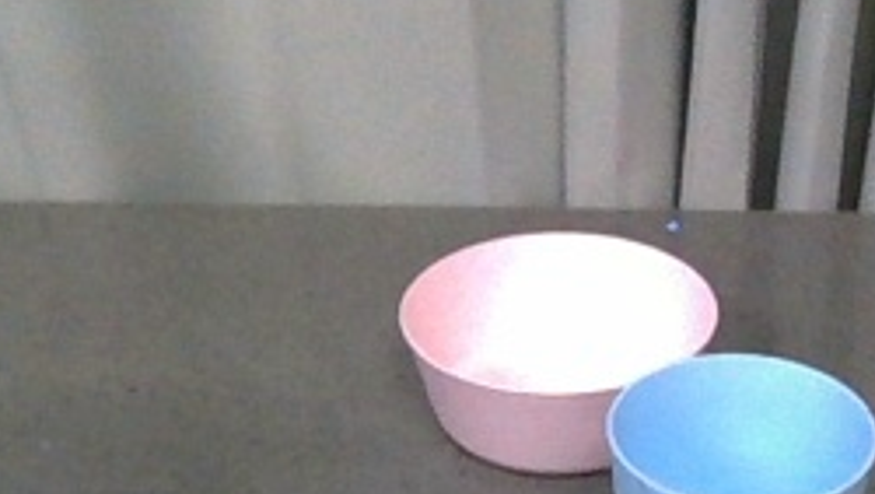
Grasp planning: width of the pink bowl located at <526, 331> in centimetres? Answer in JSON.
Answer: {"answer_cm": 10.8}
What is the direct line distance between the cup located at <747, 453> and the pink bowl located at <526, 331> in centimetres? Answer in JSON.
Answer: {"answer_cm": 16.5}
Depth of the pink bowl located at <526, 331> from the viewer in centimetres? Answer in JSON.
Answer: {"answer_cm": 57.7}
